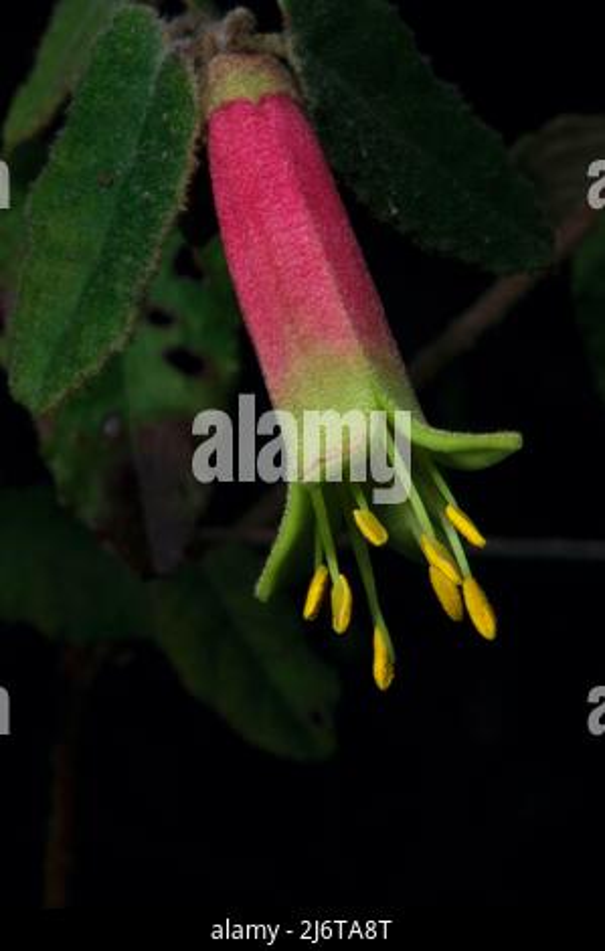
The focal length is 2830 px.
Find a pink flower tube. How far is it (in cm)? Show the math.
Location: (328, 344)
Edge pixels: (231, 53), (389, 678)
Apparent size = sqrt((389 - 231)^2 + (678 - 53)^2) = 645 px
Real size ≈ 3.7 cm
Depth = focal length * real size / apparent size = 2830 * 3.7 / 645 = 16.2 cm
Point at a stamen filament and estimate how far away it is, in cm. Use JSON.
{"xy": [324, 533], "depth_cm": 16.0}
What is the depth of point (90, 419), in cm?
19.2
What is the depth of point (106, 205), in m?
0.16
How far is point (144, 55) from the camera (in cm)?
16.6
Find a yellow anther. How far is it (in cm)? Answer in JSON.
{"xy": [480, 608], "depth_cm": 16.3}
